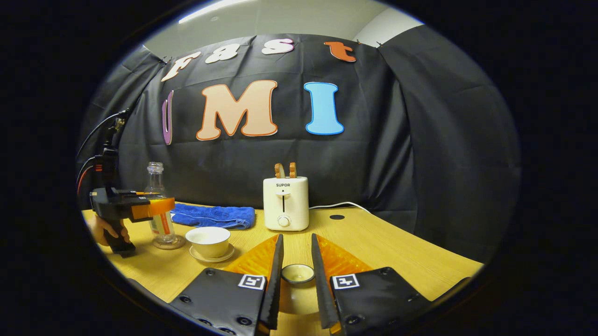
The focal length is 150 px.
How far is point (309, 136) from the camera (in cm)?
59.7
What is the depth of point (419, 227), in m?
0.471
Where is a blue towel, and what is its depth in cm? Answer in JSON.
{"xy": [229, 217], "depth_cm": 41.1}
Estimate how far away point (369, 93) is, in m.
0.587
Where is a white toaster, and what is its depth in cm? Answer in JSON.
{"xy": [285, 189], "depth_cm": 37.7}
